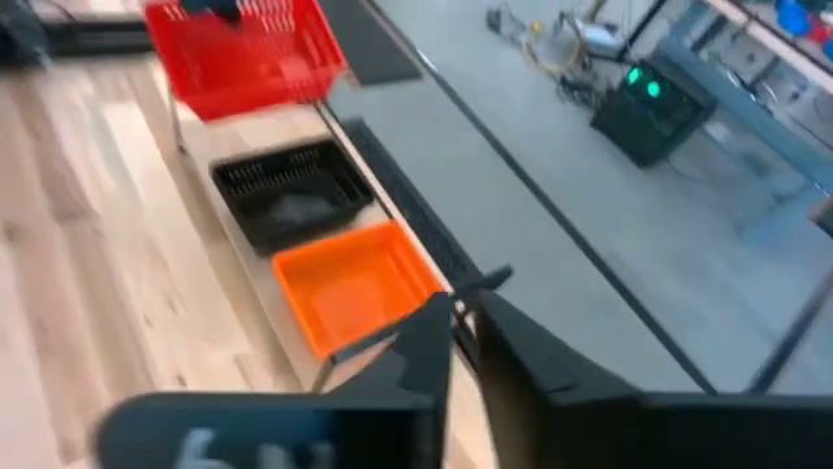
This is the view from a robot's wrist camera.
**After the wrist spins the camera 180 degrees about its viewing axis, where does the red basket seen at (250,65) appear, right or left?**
right

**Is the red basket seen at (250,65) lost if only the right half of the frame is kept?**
yes

